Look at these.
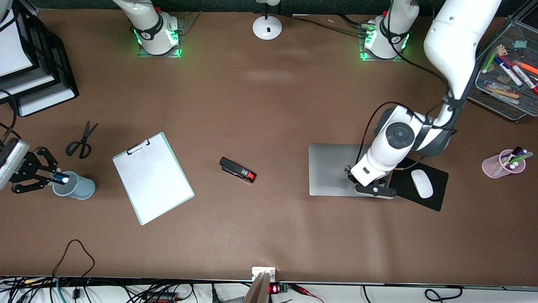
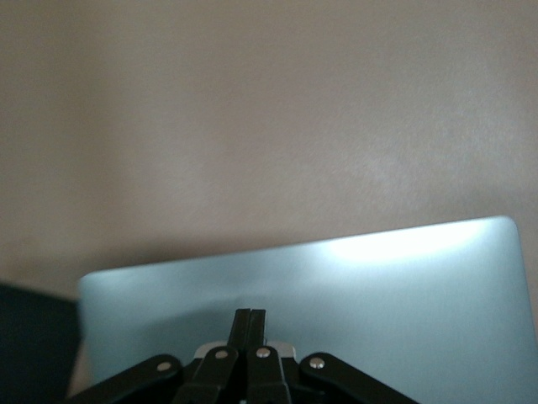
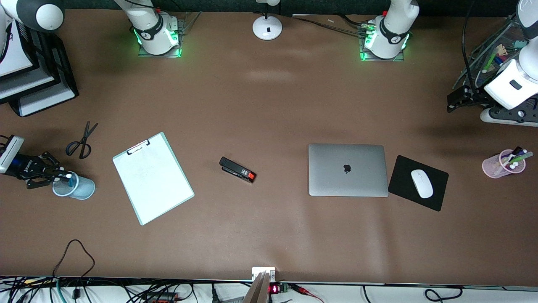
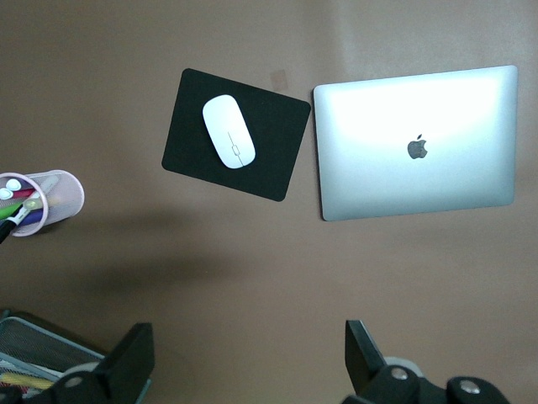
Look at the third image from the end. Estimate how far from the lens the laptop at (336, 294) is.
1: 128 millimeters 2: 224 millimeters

2

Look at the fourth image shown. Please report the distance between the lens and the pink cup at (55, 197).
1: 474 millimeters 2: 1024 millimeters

1

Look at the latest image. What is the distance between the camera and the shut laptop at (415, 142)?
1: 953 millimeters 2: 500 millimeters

2

